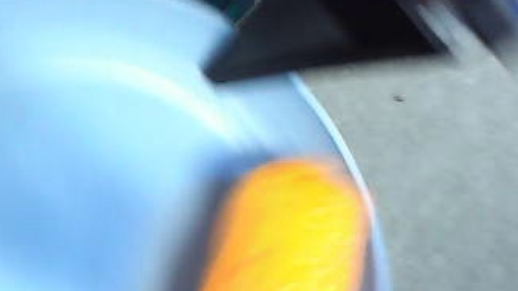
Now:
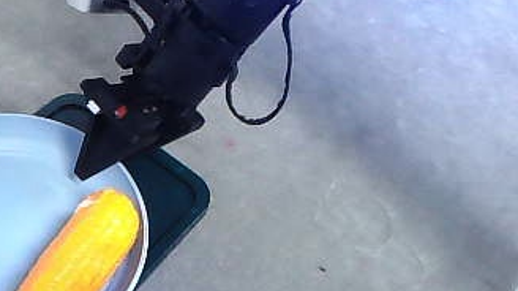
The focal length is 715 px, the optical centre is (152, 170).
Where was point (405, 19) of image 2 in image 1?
out of view
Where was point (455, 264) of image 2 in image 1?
out of view
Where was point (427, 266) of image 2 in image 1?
out of view
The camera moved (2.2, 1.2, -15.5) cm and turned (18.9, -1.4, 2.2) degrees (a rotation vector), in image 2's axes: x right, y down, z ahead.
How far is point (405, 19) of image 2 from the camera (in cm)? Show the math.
In image 1: out of view, so can't triangulate
Estimated depth ≈ 76.2 cm
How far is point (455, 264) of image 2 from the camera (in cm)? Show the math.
In image 1: out of view, so can't triangulate
Estimated depth ≈ 58.4 cm
